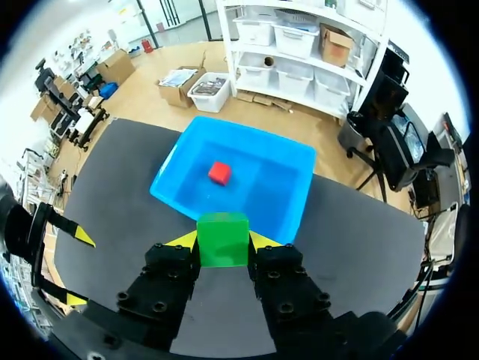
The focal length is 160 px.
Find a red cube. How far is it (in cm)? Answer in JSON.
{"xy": [220, 173], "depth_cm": 26.8}
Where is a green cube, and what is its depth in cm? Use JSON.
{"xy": [223, 238], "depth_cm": 9.6}
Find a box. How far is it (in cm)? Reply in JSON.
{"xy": [173, 189], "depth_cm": 28.3}
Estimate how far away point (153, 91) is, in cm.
160.0
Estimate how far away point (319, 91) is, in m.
0.97
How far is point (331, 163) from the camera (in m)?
1.03
